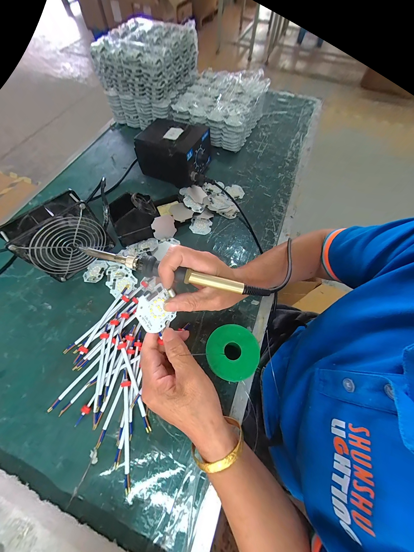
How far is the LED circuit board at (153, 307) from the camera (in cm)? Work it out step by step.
Edges: (154, 283), (154, 333)
True size ≈ 5.4 cm
Size in pixels = 333 - 283 = 50 px
Focal length ≈ 190 px
Depth = focal length · true size / size in pixels = 190 · 5.4 / 50 = 20.5 cm
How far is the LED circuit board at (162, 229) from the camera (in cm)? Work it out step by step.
Edges: (161, 215), (167, 239)
True size ≈ 4.9 cm
Size in pixels = √((167 - 161)² + (239 - 215)²) = 25 px
Depth = focal length · true size / size in pixels = 190 · 4.9 / 25 = 37.2 cm
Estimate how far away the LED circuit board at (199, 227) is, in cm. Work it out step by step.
Edges: (189, 226), (211, 226)
True size ≈ 4.9 cm
Size in pixels = 211 - 189 = 22 px
Depth = focal length · true size / size in pixels = 190 · 4.9 / 22 = 42.3 cm
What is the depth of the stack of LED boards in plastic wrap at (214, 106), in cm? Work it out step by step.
Edges: (262, 69), (211, 144)
True size ≈ 25.2 cm
Size in pixels = √((262 - 211)² + (144 - 69)²) = 91 px
Depth = focal length · true size / size in pixels = 190 · 25.2 / 91 = 52.6 cm
